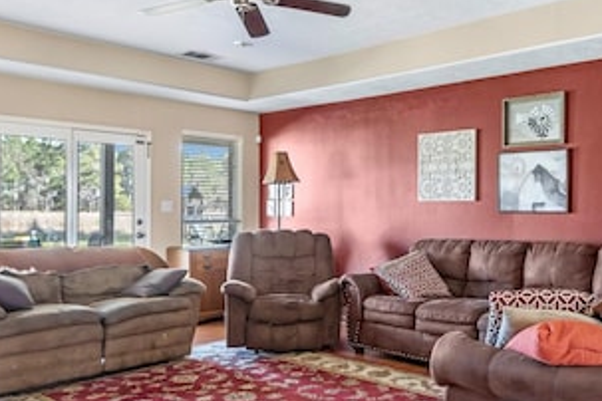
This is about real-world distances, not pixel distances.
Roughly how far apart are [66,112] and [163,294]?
2290mm

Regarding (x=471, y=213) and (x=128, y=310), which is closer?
(x=128, y=310)

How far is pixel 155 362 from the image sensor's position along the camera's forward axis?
4.88 m

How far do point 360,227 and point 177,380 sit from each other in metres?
2.82

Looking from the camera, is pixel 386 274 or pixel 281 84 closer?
pixel 386 274

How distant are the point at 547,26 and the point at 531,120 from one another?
3.16ft

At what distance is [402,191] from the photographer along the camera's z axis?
6.16m

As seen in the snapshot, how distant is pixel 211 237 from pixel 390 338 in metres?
3.15

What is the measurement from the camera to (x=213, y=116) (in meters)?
7.37

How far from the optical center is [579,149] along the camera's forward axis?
4.78 m

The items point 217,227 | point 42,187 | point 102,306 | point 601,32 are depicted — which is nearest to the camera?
point 601,32

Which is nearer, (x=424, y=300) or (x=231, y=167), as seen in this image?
(x=424, y=300)

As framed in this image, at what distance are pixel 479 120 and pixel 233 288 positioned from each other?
8.70 feet

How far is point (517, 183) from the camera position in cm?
519

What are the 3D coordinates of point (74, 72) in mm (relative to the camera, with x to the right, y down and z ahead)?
(-1950, -1121, 5817)

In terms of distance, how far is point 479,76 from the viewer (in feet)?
17.7

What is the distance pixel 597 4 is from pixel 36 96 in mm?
4918

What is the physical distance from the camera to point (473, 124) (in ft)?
18.1

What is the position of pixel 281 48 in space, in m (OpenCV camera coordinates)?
(-0.16, -1.42, 5.89)

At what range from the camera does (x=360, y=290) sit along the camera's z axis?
5207 mm

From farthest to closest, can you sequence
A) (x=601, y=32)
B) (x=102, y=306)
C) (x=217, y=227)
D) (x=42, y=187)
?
(x=217, y=227) → (x=42, y=187) → (x=102, y=306) → (x=601, y=32)

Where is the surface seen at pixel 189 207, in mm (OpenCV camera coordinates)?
(-1214, 88, 7221)

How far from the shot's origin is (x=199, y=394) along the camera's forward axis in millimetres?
4068
